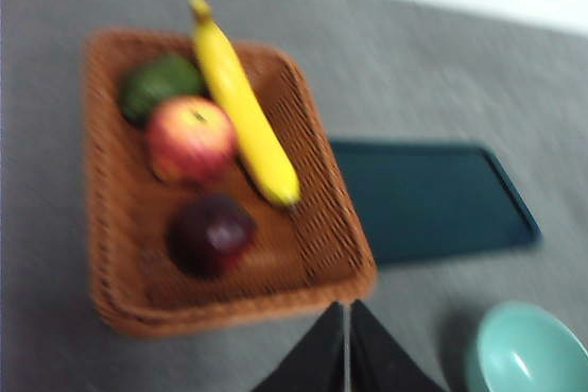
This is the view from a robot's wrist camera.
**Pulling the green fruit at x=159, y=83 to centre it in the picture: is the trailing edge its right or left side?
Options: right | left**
left

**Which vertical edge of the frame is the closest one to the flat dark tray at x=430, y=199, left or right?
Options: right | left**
right

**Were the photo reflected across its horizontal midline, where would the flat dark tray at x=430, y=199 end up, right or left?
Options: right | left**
right

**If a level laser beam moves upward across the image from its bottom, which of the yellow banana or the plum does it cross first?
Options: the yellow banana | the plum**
the plum

